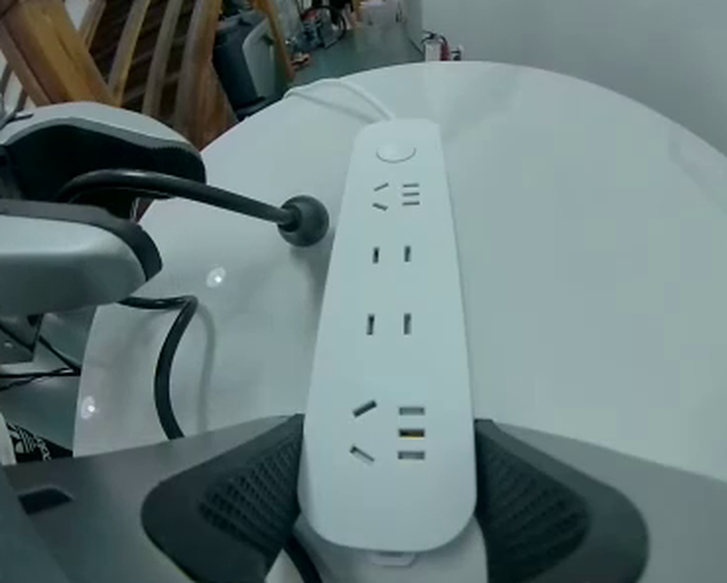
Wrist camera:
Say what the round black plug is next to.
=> The round black plug is next to the white power strip.
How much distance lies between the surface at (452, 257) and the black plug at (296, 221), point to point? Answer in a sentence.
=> Going straight from the surface at (452, 257) to the black plug at (296, 221) covers 8.6 centimetres.
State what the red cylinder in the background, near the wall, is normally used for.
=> Putting out fires.
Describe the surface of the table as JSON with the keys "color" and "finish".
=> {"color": "white", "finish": "glossy"}
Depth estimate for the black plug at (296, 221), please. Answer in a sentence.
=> The black plug at (296, 221) sits 15.2 centimetres from the camera.
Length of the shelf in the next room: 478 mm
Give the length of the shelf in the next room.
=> 478 mm
